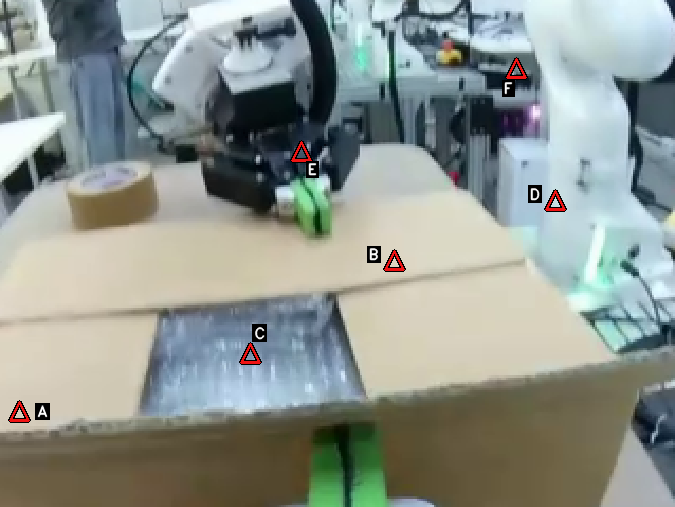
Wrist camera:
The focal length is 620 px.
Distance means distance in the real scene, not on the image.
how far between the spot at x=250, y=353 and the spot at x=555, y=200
Approximately 60.0 cm.
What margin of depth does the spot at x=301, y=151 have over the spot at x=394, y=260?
Approximately 7.4 cm.
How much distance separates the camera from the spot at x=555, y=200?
Approximately 78.3 cm.
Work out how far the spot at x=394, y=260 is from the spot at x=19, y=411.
Approximately 23.2 cm.
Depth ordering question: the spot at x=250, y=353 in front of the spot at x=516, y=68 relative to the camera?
Yep.
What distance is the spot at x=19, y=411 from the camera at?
Approximately 25.9 cm.
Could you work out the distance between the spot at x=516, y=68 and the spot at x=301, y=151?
Approximately 202.1 cm.
